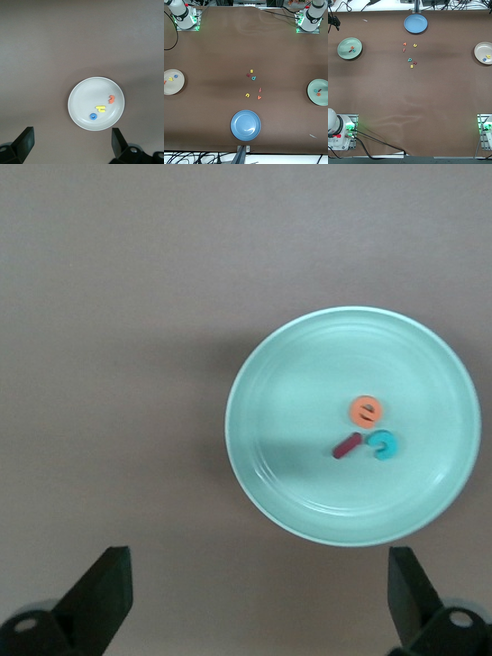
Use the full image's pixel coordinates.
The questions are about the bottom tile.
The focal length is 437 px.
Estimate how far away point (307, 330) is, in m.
0.34
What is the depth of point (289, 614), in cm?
41.0
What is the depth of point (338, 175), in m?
0.32
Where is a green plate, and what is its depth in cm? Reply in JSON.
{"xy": [296, 409], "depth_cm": 35.9}
